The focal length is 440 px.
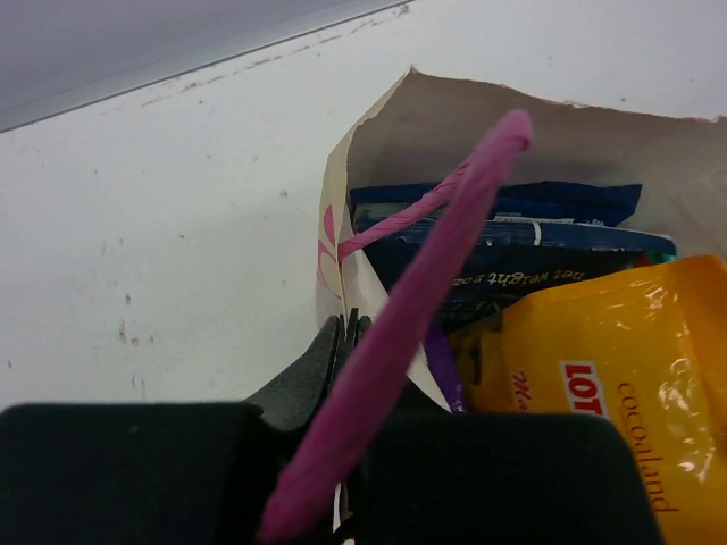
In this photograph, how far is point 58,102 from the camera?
0.438 m

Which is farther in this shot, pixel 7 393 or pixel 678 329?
pixel 7 393

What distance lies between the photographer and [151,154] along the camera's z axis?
416mm

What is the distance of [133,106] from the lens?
430mm

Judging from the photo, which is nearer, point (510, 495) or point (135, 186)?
point (510, 495)

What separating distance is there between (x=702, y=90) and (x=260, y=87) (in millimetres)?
441

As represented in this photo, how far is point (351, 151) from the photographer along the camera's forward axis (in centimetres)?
18.4

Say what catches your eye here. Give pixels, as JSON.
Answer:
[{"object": "pink cord handle", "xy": [437, 278]}]

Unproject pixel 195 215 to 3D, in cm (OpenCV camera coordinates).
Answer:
(-15.9, -5.5, 40.0)

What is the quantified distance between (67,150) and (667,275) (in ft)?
1.603

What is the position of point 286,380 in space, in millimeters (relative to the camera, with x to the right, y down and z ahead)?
(-17, 21, 90)

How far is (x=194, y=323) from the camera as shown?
1.232 ft

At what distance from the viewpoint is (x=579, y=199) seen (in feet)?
0.682

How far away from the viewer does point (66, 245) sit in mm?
393

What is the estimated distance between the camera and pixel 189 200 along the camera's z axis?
40.4cm

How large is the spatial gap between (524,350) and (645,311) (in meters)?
0.054

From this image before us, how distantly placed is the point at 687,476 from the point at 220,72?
0.475 metres

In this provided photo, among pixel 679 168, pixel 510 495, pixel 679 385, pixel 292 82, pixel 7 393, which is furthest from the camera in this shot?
pixel 292 82
